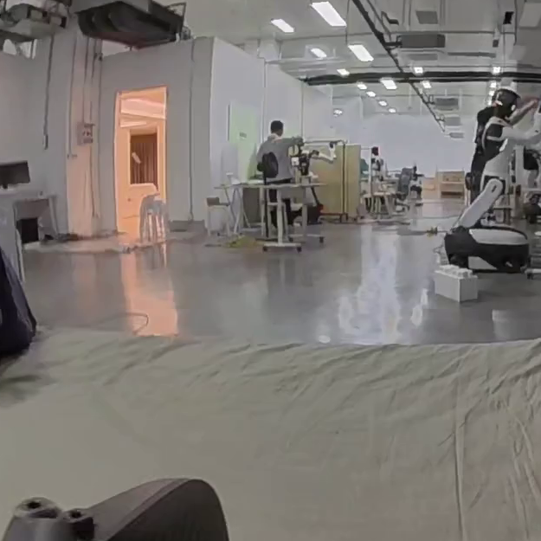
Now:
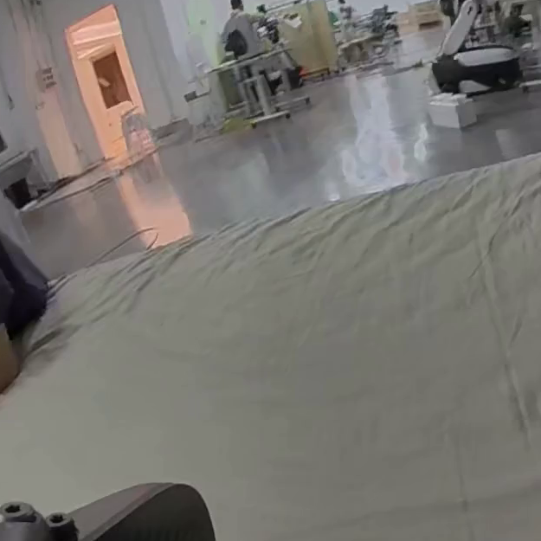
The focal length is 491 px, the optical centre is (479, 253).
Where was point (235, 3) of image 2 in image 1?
[276, 127]
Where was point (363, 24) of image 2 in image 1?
[390, 180]
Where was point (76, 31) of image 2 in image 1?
[126, 100]
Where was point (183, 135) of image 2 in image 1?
[196, 236]
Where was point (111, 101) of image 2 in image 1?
[137, 179]
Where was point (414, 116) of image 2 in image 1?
[418, 280]
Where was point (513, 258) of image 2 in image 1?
[486, 433]
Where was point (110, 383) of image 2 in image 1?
[73, 443]
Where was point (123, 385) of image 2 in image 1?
[86, 449]
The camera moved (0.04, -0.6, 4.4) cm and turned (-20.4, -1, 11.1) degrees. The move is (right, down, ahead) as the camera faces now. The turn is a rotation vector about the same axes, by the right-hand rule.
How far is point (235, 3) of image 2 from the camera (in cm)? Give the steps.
In image 1: (276, 127)
Lens distortion: too large to triangulate
Estimated depth ≈ 556.5 cm
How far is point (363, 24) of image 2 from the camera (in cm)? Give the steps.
In image 1: (390, 180)
Lens distortion: too large to triangulate
Estimated depth ≈ 624.6 cm
